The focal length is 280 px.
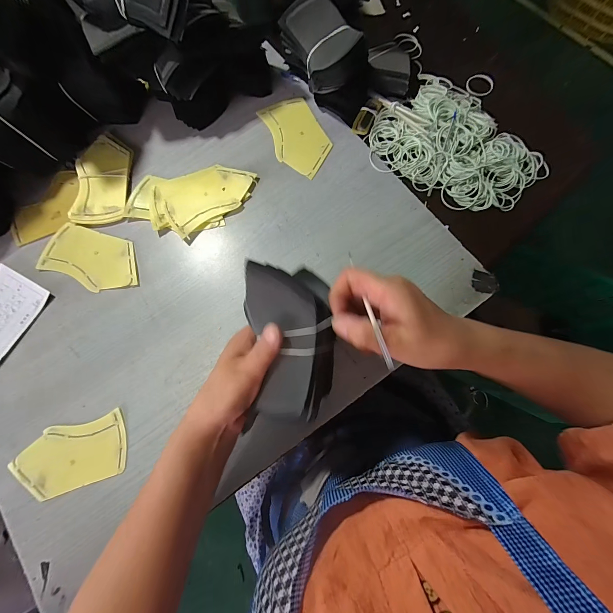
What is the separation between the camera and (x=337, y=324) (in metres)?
0.236

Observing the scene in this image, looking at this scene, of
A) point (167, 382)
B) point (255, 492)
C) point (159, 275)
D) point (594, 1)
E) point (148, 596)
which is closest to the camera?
point (148, 596)

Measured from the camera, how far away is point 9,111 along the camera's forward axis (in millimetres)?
348

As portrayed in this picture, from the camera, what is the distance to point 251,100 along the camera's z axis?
445 mm

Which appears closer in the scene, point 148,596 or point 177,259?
point 148,596

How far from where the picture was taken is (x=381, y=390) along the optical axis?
0.492 meters

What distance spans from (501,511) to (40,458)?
1.541 feet

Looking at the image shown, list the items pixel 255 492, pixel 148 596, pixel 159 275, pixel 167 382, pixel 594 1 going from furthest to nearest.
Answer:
pixel 594 1 > pixel 255 492 > pixel 159 275 > pixel 167 382 > pixel 148 596

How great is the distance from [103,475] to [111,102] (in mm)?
508

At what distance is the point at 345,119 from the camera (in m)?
0.426

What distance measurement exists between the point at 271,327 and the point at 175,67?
1.281ft

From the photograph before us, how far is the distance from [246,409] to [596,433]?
1.074ft

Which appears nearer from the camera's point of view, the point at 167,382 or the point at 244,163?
the point at 167,382

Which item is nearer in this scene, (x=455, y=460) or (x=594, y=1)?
(x=455, y=460)

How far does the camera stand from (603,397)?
244mm

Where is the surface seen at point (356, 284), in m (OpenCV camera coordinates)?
(0.042, -0.018, 0.233)

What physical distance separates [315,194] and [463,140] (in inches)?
8.80

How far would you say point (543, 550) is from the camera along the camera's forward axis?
168mm

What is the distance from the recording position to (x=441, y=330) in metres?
0.220

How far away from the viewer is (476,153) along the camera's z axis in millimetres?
395

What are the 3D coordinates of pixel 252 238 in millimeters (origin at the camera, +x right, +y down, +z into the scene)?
(-75, -95, 386)

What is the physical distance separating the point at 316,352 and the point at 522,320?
4.542 ft

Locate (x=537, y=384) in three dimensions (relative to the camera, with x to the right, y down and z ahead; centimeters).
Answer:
(20.0, 6.7, 24.0)
